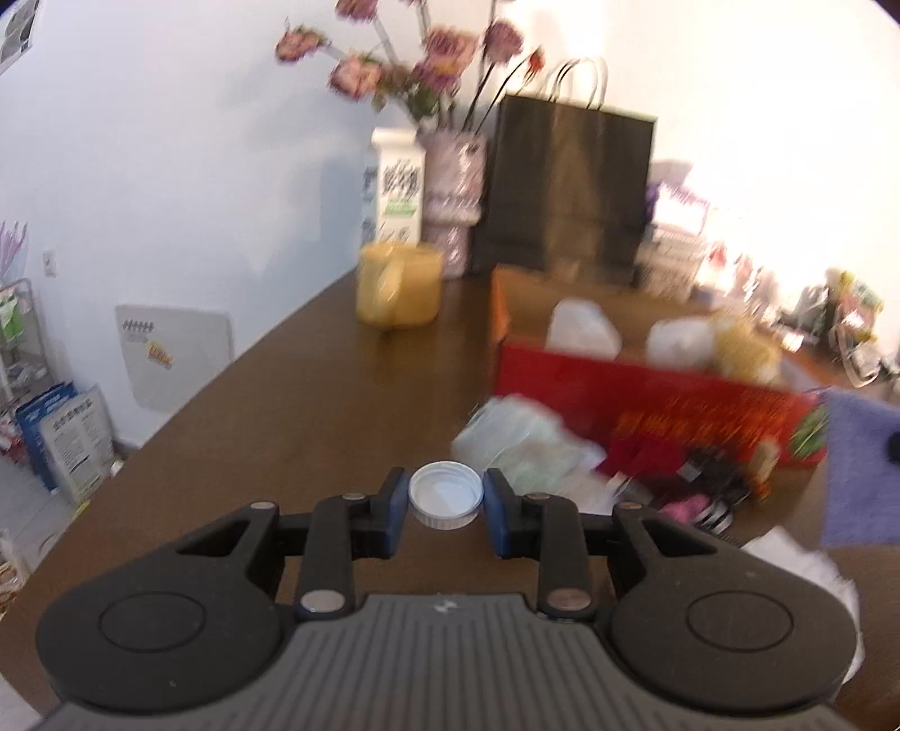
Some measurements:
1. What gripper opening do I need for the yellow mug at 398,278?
9.5 cm.
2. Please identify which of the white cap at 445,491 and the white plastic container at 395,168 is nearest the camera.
The white cap.
